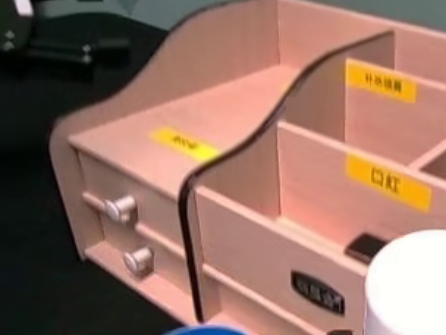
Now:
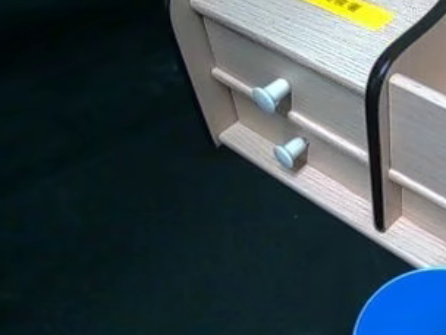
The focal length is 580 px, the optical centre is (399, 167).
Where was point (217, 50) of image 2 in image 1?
[88, 178]
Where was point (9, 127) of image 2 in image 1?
out of view
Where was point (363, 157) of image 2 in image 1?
[183, 256]
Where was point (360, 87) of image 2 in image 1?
[176, 196]
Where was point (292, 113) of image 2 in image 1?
[138, 225]
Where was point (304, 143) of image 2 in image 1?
[149, 252]
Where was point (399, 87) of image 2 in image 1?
[202, 195]
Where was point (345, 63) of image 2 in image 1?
[172, 182]
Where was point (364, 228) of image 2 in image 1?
[189, 321]
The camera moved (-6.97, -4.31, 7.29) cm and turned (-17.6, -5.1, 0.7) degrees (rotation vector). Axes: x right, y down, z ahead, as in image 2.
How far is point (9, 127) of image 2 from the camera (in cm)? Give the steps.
Match in image 1: out of view, so can't triangulate
Depth by eye ≈ 31.9 cm
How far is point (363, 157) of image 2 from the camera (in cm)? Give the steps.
Match in image 1: (183, 256)
Lens distortion: small
With the camera's turn undone = (183, 256) rotated by (17.6, 5.1, -0.7) degrees = (240, 79)
Disparity in x = 240 − 363 = -123 px
Pixels from centre = 240 − 399 = -159 px
Depth = (focal length × move right − pixels from centre × move ahead) ÷ disparity = (580 × (-6.97) − (-159) × 7.29) ÷ (-123) = (-4042.6 − (-1159.11)) ÷ (-123) = -2883.49 ÷ (-123) = 23.4 cm
